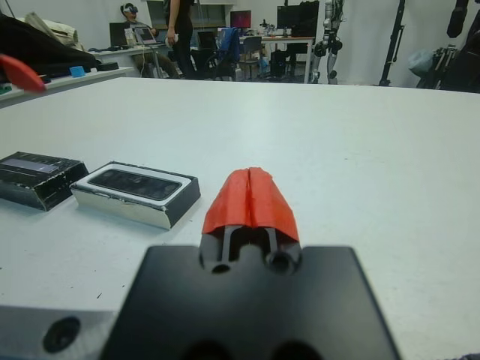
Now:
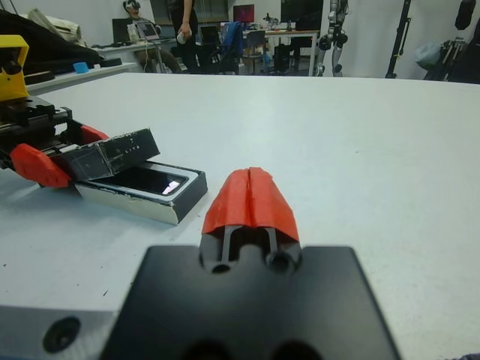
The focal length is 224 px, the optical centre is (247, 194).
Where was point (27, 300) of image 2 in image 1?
[20, 303]
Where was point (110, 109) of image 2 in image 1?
[106, 113]
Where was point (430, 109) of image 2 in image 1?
[420, 116]
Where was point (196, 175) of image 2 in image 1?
[188, 180]
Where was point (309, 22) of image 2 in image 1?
[304, 29]
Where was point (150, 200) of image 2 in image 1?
[143, 205]
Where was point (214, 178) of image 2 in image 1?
[207, 183]
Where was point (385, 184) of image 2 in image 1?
[374, 190]
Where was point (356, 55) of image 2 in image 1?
[351, 62]
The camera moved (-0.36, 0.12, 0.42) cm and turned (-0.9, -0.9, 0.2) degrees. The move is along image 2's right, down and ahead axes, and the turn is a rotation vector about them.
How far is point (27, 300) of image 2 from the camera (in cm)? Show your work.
In image 1: (20, 303)
Lens distortion: too large to triangulate
Estimated depth ≈ 12.8 cm
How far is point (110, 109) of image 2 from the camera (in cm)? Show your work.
In image 1: (106, 113)
Lens distortion: small
Corrected for the turn = (106, 113) rotated by (0.9, 0.9, -0.2) degrees = (110, 110)
Parallax in y = 110 - 109 = 1 px, too small to triangulate
Estimated depth ≈ 44.5 cm
